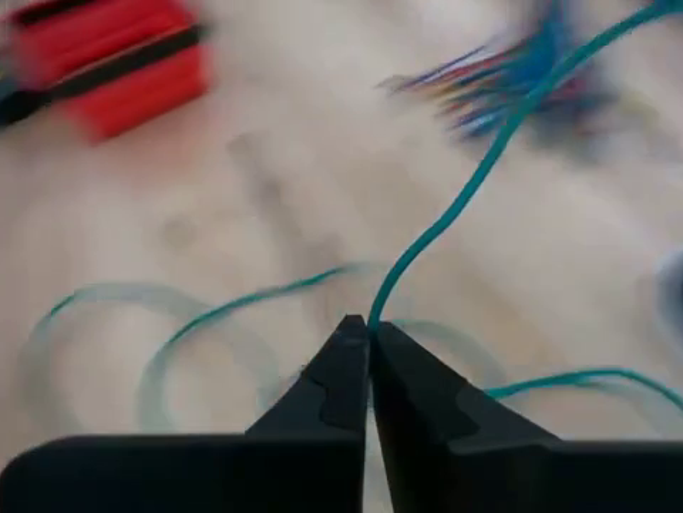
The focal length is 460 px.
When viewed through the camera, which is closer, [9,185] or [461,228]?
[461,228]

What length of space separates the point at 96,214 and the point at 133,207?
0.022 m

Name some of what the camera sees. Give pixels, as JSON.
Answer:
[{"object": "teal wire", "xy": [383, 292]}]

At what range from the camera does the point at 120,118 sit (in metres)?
0.297

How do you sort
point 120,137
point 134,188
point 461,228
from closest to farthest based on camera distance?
point 461,228 < point 134,188 < point 120,137

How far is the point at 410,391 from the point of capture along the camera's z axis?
7.1 cm

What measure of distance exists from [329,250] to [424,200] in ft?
0.206

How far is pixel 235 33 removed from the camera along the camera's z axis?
375 mm

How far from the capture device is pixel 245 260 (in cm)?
24.2

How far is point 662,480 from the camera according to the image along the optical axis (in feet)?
0.119

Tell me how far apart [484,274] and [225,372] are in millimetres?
134

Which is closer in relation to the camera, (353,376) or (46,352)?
(353,376)

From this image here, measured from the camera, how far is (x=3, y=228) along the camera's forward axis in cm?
26.1

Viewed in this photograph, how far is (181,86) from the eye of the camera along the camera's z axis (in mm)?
309

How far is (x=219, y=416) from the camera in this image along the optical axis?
0.637ft

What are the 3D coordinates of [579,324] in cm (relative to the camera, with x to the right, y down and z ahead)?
(11.0, 3.1, 21.5)

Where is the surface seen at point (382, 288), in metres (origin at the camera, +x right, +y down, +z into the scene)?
(0.020, 0.016, 0.226)

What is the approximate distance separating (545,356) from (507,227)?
74mm
